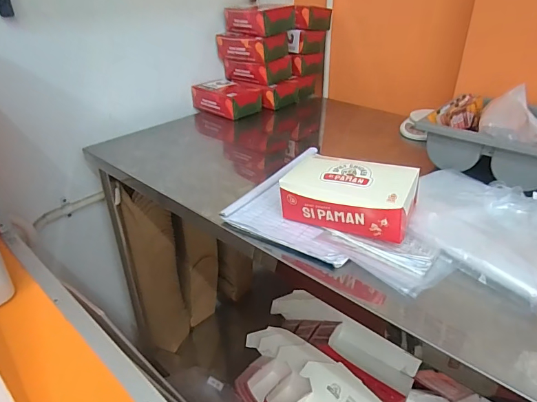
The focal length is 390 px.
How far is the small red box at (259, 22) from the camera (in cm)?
106.5
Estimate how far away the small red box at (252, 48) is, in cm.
108.8
